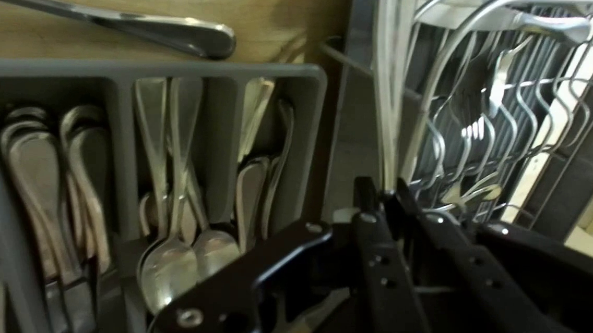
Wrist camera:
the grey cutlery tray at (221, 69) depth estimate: 8.3 inches
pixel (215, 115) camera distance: 10.1 inches
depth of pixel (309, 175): 12.0 inches
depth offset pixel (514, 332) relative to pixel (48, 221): -6.5 inches
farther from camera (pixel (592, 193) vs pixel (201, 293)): pixel (592, 193)
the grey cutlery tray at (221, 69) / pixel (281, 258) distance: 5.3 inches
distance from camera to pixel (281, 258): 4.1 inches
